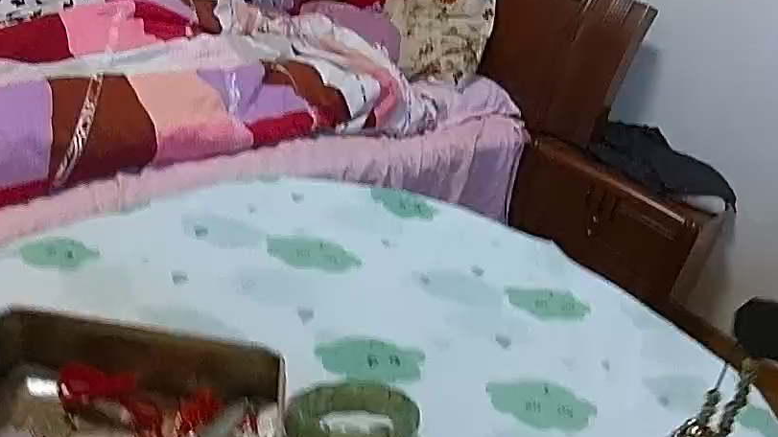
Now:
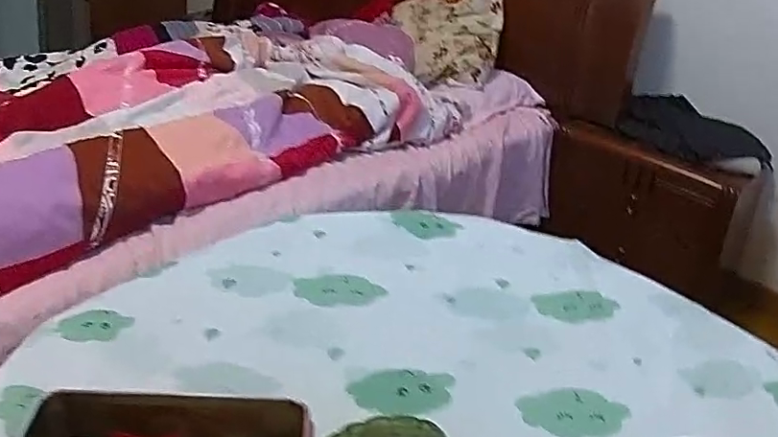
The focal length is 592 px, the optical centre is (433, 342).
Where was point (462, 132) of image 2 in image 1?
[436, 130]
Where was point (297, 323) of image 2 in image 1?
[269, 280]
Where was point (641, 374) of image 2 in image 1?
[609, 376]
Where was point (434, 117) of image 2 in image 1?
[411, 111]
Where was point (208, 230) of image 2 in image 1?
[177, 183]
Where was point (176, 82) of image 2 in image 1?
[163, 36]
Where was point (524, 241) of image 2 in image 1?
[501, 236]
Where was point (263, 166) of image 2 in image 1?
[236, 132]
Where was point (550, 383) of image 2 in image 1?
[520, 373]
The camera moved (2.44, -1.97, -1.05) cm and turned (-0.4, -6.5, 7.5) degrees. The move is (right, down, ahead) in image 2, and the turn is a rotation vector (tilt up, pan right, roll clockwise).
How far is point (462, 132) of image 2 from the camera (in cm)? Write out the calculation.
Same point in image 1: (436, 130)
Lens distortion: too large to triangulate
Estimated depth ≈ 136.1 cm
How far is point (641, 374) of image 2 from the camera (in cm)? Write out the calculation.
Same point in image 1: (609, 376)
Lens distortion: too large to triangulate
Estimated depth ≈ 39.2 cm
